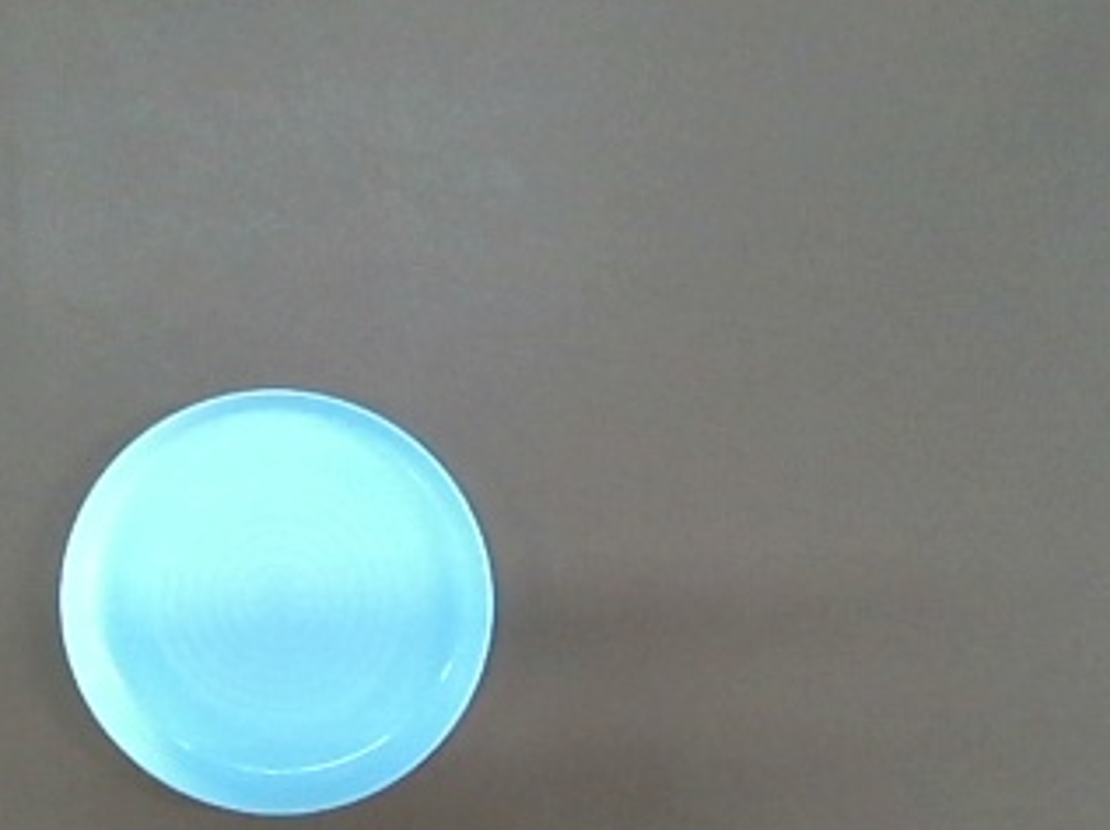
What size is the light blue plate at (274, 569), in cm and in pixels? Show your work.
Actual size ≈ 18.4 cm
Edge pixels: (127, 451), (429, 753)
Apparent size = √((429 − 127)² + (753 − 451)²) = 427 px
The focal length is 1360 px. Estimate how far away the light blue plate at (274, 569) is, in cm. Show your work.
Depth = focal length × actual size ÷ apparent size = 1360 × 18.4 ÷ 427 = 58.6 cm
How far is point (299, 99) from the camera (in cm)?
56.3
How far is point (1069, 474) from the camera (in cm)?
59.0
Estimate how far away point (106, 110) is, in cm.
56.3
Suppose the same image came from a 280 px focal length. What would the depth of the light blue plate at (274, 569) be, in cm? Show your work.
Depth = focal length × actual size ÷ apparent size = 280 × 18.4 ÷ 427 = 12.1 cm
